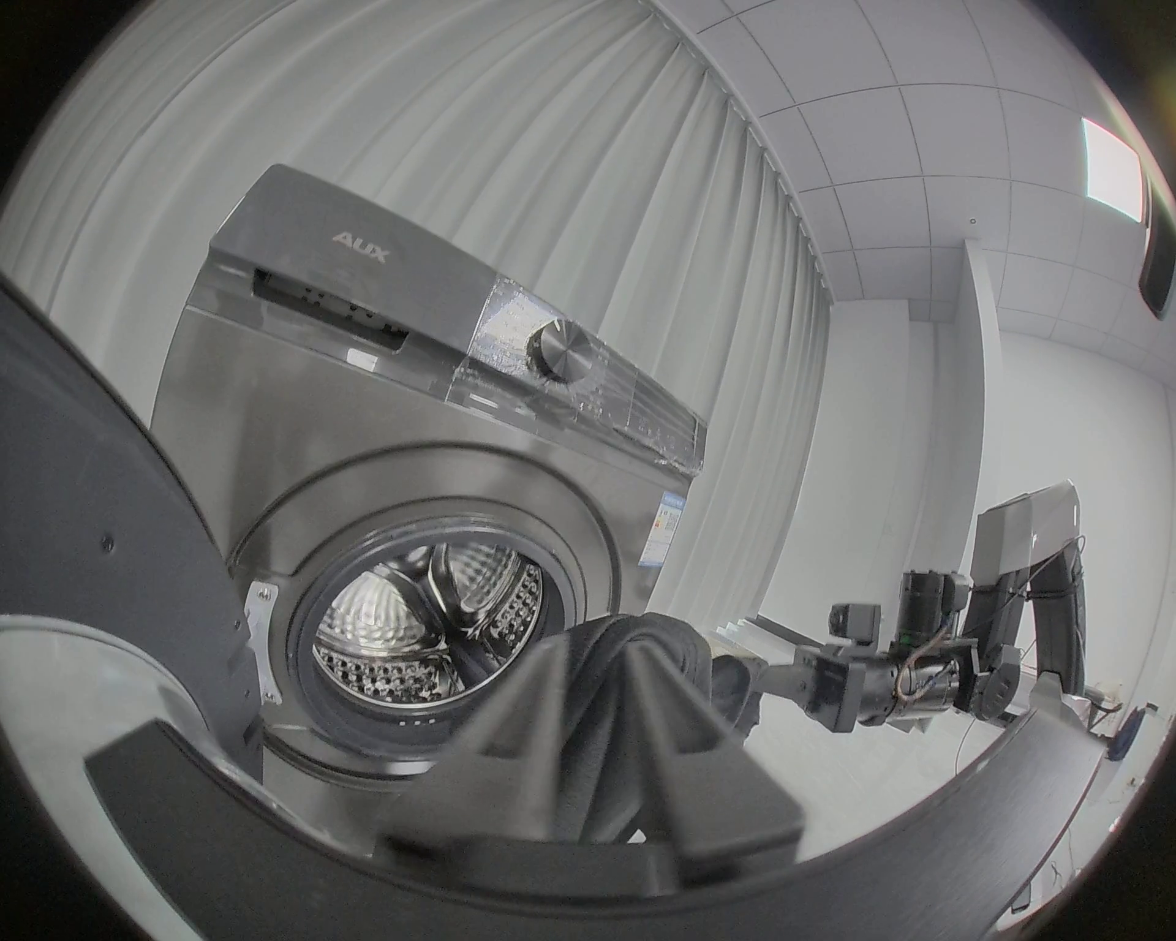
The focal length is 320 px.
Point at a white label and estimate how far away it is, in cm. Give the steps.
Position in the image: (667, 517)
Endpoints: (649, 567), (675, 494)
Span in the image = √((675 - 649)² + (567 - 494)²) = 77 px
Actual span ≈ 11.7 cm
Distance = focal length × actual span / span in the image = 320 × 11.7 / 77 = 48.6 cm
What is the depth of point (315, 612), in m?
0.206
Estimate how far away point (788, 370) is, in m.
1.690
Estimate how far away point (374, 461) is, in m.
0.221
